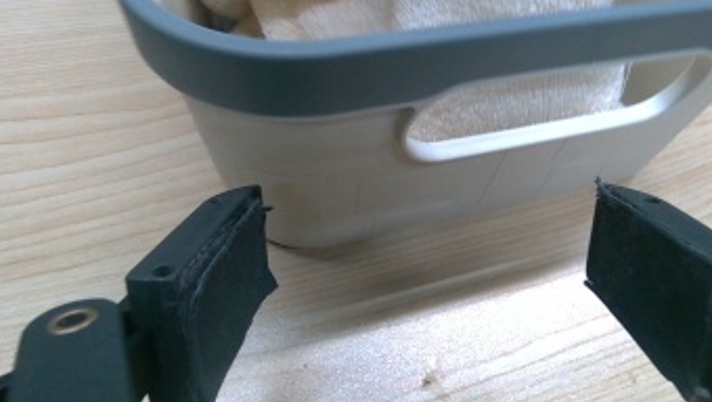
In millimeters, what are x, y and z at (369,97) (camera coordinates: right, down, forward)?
(3, -21, 90)

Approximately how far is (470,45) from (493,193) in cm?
7.5

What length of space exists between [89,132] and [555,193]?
0.607 feet

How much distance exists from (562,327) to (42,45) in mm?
249

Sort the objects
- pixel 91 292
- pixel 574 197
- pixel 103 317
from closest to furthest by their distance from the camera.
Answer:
pixel 103 317
pixel 91 292
pixel 574 197

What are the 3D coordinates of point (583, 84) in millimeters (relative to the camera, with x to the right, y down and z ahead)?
(64, -33, 124)

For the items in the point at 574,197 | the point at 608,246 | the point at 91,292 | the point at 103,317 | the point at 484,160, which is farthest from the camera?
the point at 574,197

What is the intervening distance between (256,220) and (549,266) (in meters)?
0.113

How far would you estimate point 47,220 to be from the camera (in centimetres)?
16.3

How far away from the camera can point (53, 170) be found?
17.5cm

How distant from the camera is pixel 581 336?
146mm

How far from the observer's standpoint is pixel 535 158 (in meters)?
0.134

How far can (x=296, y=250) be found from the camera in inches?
6.33

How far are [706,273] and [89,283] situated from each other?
164 mm

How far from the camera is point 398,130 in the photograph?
0.105 m

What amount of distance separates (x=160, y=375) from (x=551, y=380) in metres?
0.117

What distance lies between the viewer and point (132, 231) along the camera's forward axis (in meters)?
0.162

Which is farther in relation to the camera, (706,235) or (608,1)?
(608,1)

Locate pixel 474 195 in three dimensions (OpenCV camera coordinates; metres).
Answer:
(0.040, -0.002, 0.150)

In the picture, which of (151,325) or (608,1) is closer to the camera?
(151,325)

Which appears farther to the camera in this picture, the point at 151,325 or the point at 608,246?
the point at 608,246

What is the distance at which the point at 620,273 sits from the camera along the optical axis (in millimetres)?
86

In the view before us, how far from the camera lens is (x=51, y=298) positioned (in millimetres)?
148
